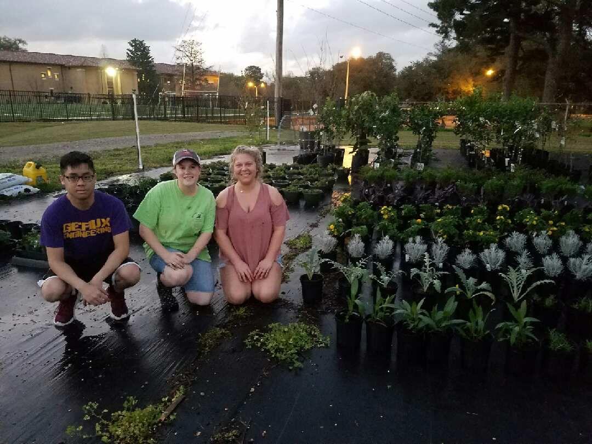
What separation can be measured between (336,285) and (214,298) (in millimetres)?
1027

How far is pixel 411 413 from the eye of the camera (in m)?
2.08

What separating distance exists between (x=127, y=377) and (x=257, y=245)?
1249 mm

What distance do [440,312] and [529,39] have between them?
22.0m

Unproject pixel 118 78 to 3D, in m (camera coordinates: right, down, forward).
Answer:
(-18.86, -15.25, 43.62)

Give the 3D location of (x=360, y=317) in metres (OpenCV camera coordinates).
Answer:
(0.41, 0.60, 2.58)

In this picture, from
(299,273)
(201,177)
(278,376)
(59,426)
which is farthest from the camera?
(201,177)

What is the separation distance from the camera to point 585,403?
212 centimetres

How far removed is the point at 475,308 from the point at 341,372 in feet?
2.80

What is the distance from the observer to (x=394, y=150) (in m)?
9.84

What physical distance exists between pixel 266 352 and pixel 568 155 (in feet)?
41.3

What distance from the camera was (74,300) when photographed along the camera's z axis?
114 inches

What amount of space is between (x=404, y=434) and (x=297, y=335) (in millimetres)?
950

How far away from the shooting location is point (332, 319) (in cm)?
298

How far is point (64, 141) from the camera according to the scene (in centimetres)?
1484

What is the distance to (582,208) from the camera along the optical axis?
5145mm

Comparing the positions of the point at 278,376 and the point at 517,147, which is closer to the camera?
the point at 278,376

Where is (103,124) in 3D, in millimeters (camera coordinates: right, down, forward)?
(-10088, -5138, 21609)

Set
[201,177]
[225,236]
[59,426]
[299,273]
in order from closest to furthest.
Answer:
[59,426] < [225,236] < [299,273] < [201,177]

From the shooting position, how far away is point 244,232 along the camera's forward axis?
3.10 metres

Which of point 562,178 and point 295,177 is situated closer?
point 562,178

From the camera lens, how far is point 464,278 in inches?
106

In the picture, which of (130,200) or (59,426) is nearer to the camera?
(59,426)
